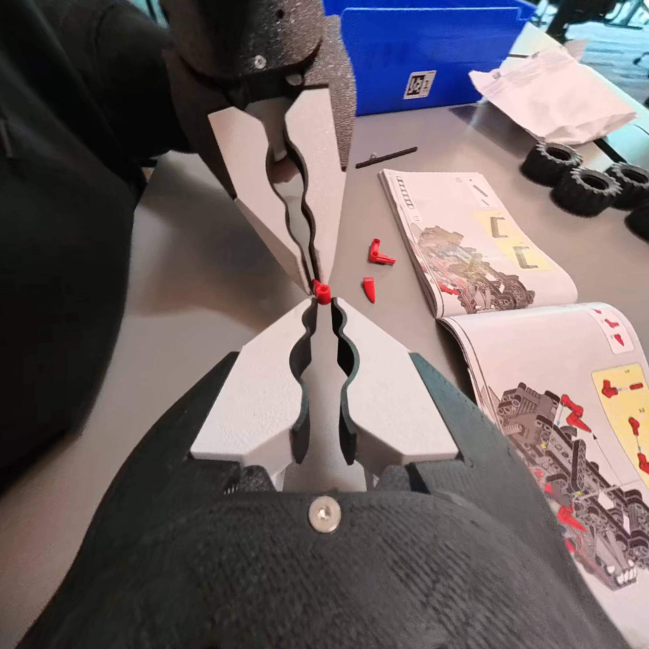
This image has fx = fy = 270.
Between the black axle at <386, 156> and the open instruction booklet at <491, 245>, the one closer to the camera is the open instruction booklet.
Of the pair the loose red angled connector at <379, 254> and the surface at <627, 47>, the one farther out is the surface at <627, 47>.
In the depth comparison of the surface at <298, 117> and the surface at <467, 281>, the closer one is the surface at <298, 117>.
